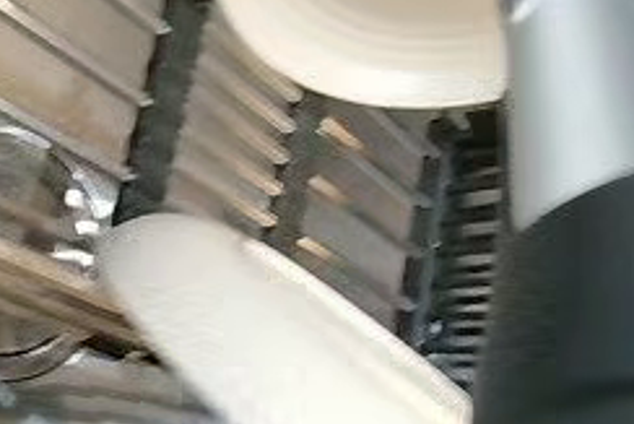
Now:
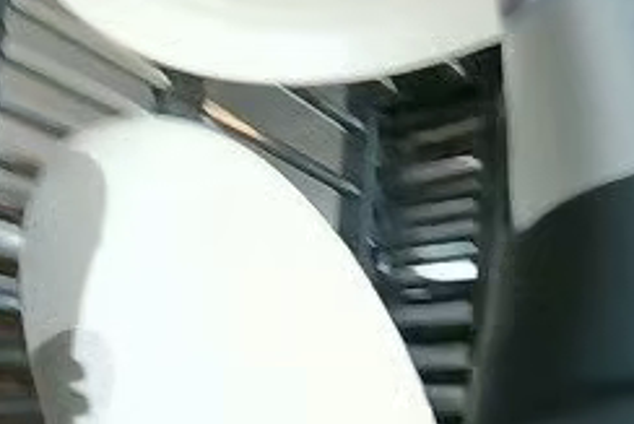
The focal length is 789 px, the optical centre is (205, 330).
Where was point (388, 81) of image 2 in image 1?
[463, 119]
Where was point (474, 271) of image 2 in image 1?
hidden
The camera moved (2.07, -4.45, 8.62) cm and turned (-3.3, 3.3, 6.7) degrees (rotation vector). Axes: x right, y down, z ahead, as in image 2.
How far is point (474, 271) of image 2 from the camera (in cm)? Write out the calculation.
Same point in image 1: hidden, so can't triangulate
Estimated depth ≈ 32.6 cm
